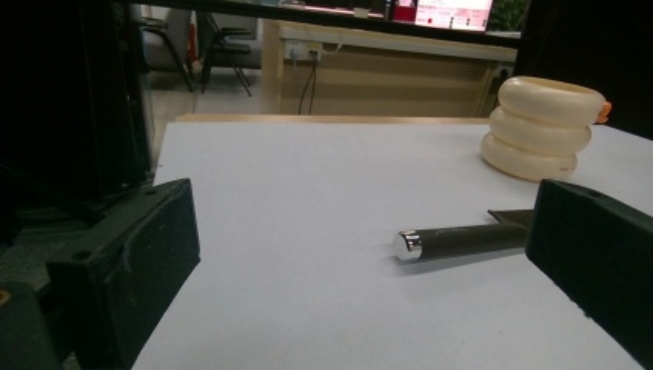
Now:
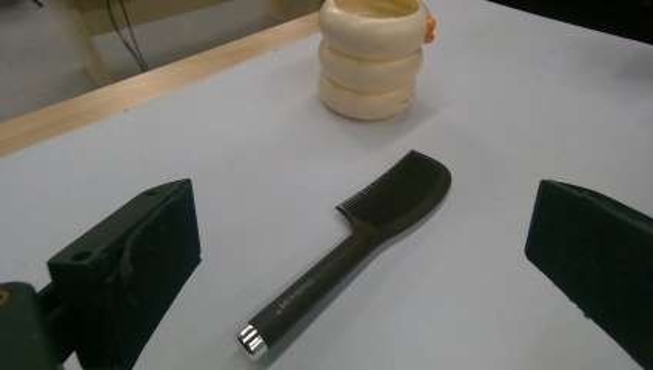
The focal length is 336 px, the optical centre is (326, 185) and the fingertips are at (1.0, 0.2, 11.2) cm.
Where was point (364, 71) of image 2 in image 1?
[532, 131]
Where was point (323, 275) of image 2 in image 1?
[475, 232]
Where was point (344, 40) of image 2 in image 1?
[520, 102]
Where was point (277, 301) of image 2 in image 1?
[436, 229]
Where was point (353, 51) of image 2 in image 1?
[527, 112]
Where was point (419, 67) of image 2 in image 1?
[585, 145]
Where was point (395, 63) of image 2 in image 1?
[563, 131]
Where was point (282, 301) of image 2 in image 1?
[440, 230]
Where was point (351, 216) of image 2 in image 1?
[501, 217]
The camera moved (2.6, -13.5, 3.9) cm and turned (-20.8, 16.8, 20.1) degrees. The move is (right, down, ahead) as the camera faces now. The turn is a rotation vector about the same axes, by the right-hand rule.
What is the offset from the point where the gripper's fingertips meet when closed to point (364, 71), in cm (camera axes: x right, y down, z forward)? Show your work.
Same point in image 1: (532, 131)
Lens distortion: small
Without the rotation = (532, 131) rotated by (20.8, -16.8, -20.1) degrees = (384, -48)
Parallax in y = -48 - 71 = -119 px
Pixels from centre = -48 - 185 = -233 px
Depth = (focal length * move down - pixels from centre * move ahead) / parallax = (336 * (-13.5) - (-233) * 3.9) / (-119) = (-4536 - (-908.7)) / (-119) = -3627.3 / (-119) = 30.5 cm
Right of the camera = (x - centre x) * depth / focal length = (364 - 326) * 30.5 / 336 = 3.4 cm
Down from the camera = (y - centre y) * depth / focal length = (71 - 185) * 30.5 / 336 = -10.3 cm
From the fingertips = (right, down, depth) - fingertips = (3.4, -10.3, 30.5) - (1.0, 0.2, 11.2) = (2.4, -10.5, 19.3) cm
Between the fingers? no
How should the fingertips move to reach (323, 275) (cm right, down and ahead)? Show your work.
Same point in image 1: (475, 232)
Lens distortion: small
Without the rotation = (475, 232) rotated by (20.8, -16.8, -20.1) degrees = (358, 76)
Parallax in y = 76 - 275 = -199 px
Pixels from centre = 76 - 185 = -109 px
Depth = (focal length * move down - pixels from centre * move ahead) / parallax = (336 * (-13.5) - (-109) * 3.9) / (-199) = (-4536 - (-425.1)) / (-199) = -4110.9 / (-199) = 20.7 cm
Right of the camera = (x - centre x) * depth / focal length = (323 - 326) * 20.7 / 336 = -0.2 cm
Down from the camera = (y - centre y) * depth / focal length = (275 - 185) * 20.7 / 336 = 5.5 cm
From the fingertips = (right, down, depth) - fingertips = (-0.2, 5.5, 20.7) - (1.0, 0.2, 11.2) = (-1.2, 5.3, 9.5) cm
Between the fingers? no
